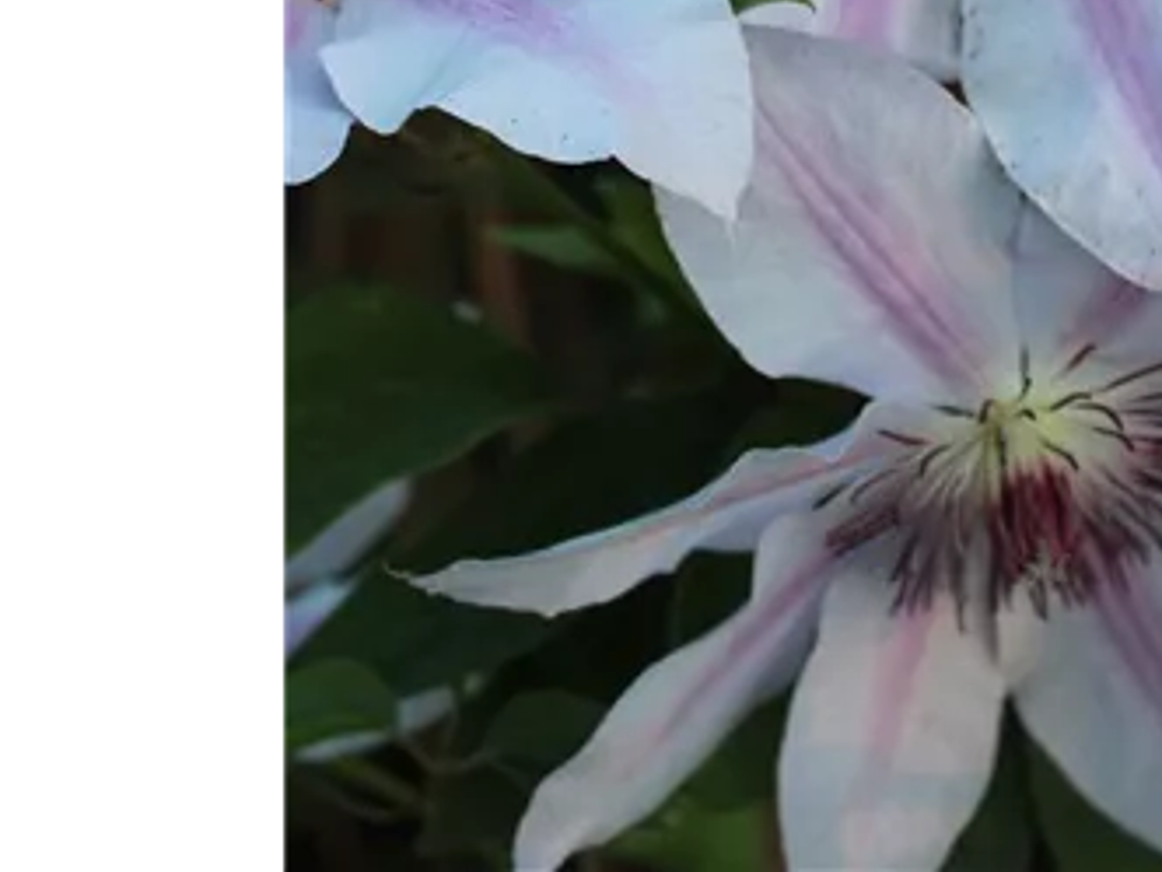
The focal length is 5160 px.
What's the range from the camera to the flower petal at (663,530)? (in centimeters) Leave out the unit.
Answer:
62.2
